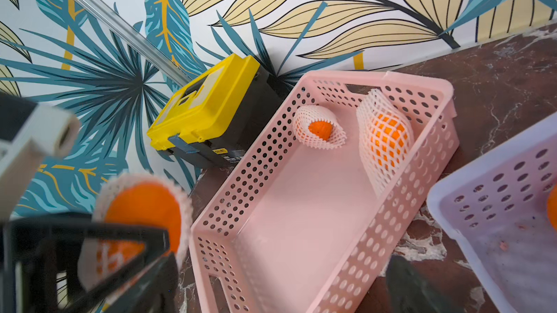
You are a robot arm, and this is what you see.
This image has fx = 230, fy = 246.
Forward gap along the gripper's pointing direction between gripper tips and the pink basket located at (295, 237)?
18.5 centimeters
The pink basket located at (295, 237) right of the gripper?
Yes
